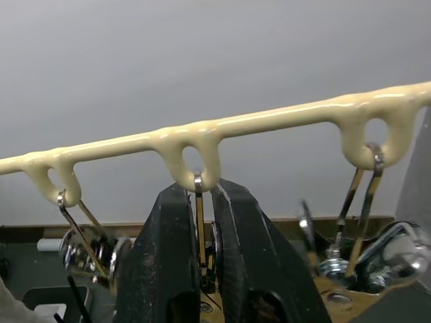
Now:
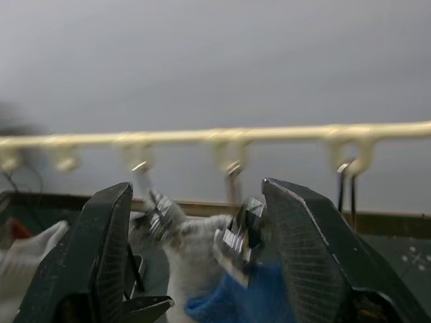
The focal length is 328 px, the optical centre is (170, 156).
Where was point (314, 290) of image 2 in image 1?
on the gripper
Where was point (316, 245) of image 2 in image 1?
on the gripper
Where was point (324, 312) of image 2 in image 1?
on the gripper
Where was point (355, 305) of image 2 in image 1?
on the gripper
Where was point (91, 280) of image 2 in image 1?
on the gripper
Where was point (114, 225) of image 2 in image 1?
on the gripper
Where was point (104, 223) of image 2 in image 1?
on the gripper
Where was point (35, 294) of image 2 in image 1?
on the gripper
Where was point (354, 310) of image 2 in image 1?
on the gripper
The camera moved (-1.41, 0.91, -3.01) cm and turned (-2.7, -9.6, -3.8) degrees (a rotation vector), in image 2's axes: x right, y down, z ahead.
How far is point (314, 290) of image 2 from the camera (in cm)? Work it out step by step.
In image 1: it moves with the camera, so can't triangulate
Depth: about 7.0 cm
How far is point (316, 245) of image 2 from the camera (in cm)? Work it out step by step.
In image 1: it moves with the camera, so can't triangulate
Depth: about 7.0 cm
